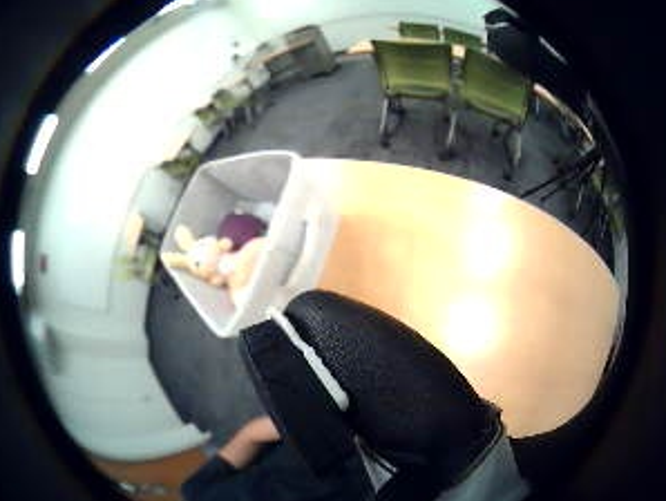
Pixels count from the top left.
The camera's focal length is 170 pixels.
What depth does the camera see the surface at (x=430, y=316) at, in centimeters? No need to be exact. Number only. 26
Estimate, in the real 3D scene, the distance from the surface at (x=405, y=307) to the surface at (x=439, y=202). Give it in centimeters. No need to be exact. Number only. 20
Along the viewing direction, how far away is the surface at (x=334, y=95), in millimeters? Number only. 1671
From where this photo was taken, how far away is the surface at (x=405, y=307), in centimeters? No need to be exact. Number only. 28
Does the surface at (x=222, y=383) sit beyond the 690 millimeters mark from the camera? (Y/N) Y
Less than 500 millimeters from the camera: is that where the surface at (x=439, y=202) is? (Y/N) Y
